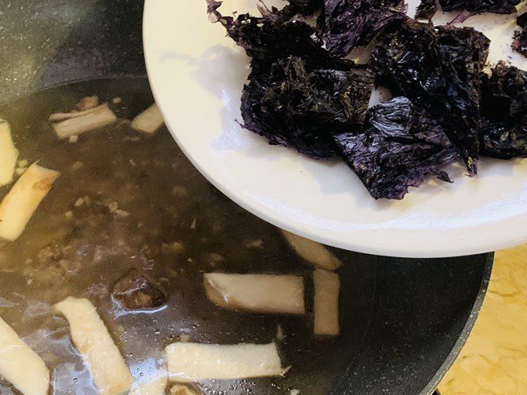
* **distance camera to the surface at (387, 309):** 42.0 cm
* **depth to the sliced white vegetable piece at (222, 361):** 40.0 cm
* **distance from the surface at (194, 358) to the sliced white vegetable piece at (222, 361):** 1.2 cm
